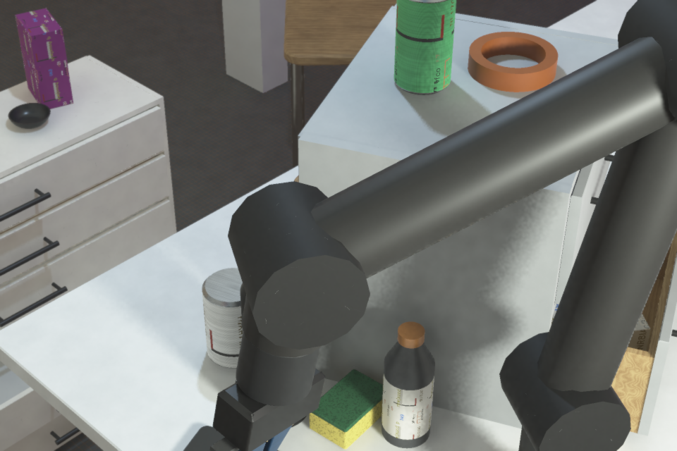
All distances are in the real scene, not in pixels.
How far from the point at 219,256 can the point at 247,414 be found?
676 millimetres

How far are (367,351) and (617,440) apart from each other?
368 millimetres

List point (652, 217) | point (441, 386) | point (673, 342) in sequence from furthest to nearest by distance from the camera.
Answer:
point (673, 342) → point (441, 386) → point (652, 217)

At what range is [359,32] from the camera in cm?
292.3

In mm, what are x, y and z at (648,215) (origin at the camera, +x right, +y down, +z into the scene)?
(264, -9, 995)

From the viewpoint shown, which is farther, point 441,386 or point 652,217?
point 441,386

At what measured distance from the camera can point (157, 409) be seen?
1.42 metres

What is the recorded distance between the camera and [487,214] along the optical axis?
948 millimetres

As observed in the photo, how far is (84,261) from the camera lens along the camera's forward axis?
2420mm

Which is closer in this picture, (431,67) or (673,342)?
(431,67)

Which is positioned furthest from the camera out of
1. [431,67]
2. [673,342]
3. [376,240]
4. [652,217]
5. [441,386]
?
[673,342]

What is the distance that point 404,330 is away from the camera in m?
1.30

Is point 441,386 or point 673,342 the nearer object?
point 441,386

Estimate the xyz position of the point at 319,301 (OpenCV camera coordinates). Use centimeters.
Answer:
(-1.5, 6.0, 92.3)

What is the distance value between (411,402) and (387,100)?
1.129ft

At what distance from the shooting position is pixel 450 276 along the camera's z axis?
130.1 centimetres

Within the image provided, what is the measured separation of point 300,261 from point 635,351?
561mm

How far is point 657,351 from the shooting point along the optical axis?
4.236 feet

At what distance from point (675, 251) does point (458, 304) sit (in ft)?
1.05

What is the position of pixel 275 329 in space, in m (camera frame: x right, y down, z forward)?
(-0.050, 0.082, 0.928)

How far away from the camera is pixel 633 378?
4.352ft

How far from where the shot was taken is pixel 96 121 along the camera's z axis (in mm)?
2323

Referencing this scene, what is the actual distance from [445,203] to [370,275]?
0.288 ft
